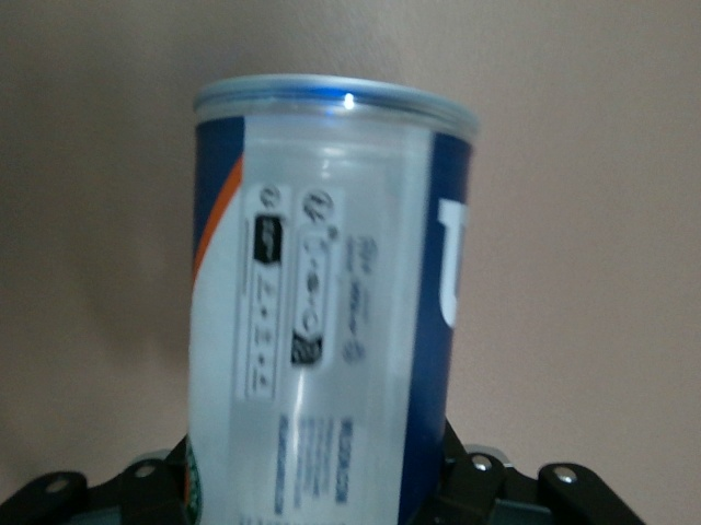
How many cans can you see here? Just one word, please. One
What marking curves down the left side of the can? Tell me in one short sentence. An orange stripe curves down between the dark blue and white areas.
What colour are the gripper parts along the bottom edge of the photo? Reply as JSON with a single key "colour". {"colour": "black"}
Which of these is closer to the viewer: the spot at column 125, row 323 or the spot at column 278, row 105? The spot at column 278, row 105.
